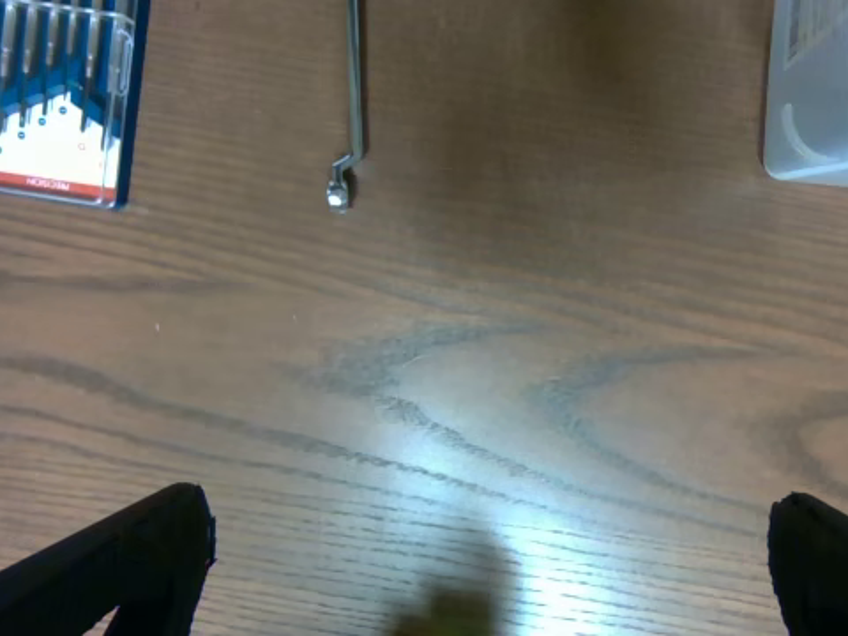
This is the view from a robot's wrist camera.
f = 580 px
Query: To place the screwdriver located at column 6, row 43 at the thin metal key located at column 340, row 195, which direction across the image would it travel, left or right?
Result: Right
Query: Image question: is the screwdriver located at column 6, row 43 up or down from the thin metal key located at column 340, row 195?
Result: Up
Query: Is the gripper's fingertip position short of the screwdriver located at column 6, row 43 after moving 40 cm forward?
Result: Nope
